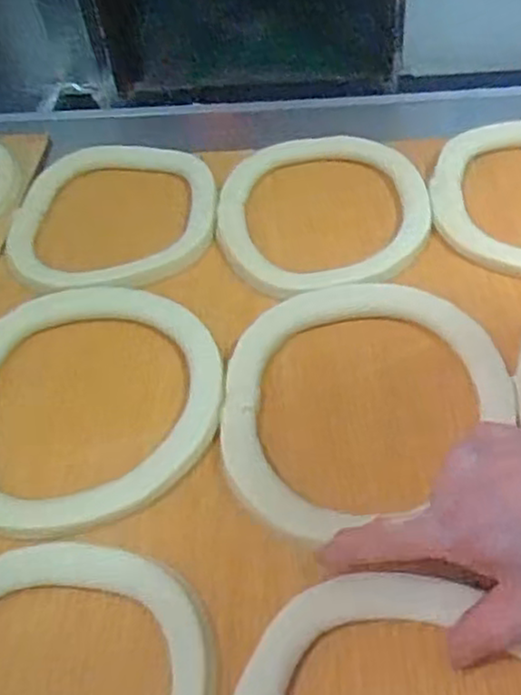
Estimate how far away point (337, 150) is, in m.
0.566
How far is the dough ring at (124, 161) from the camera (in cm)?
59.0
